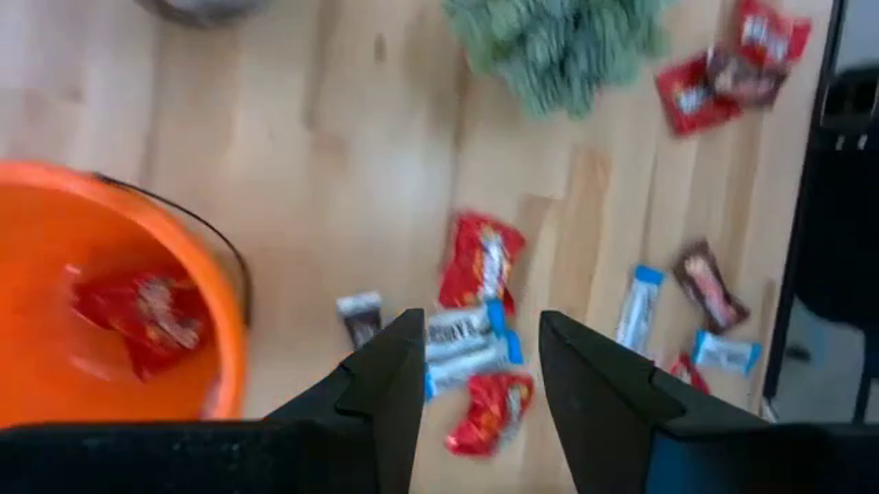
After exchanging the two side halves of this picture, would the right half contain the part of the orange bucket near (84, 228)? Yes.
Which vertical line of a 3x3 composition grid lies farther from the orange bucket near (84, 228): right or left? Right.
